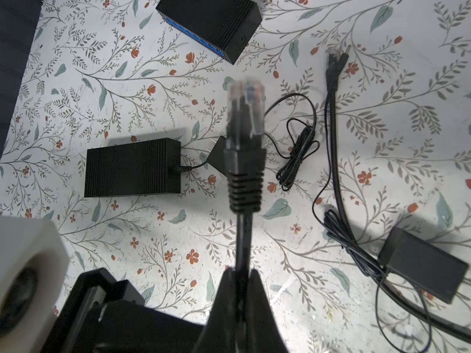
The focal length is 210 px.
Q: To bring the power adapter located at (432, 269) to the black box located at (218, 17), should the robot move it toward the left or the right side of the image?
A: Left
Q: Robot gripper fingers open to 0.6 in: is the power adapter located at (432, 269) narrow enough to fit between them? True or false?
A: False
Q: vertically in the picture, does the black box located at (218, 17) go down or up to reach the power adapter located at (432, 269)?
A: Down
